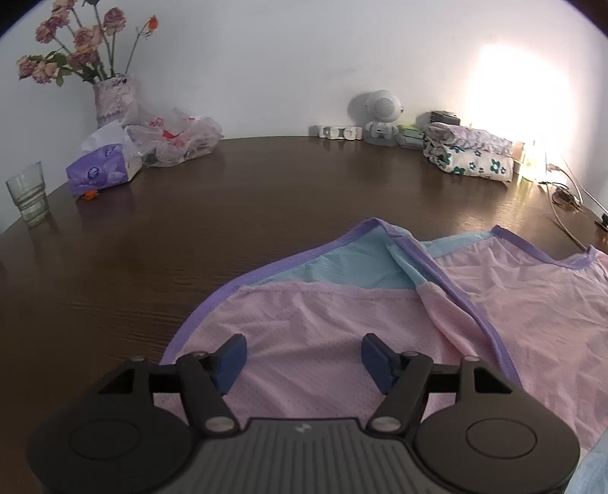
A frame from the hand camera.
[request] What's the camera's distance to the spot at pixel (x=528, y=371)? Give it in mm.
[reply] About 138 millimetres.
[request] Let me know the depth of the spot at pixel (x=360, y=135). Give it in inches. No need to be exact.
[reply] I'd estimate 24 inches.
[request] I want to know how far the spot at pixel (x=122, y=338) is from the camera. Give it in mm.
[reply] 173 millimetres from the camera.
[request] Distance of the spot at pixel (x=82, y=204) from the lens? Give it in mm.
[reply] Depth: 380 millimetres.
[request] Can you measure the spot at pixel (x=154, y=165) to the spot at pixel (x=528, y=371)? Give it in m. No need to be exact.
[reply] I'd say 0.64 metres.
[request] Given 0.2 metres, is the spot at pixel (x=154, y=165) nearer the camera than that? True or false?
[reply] false
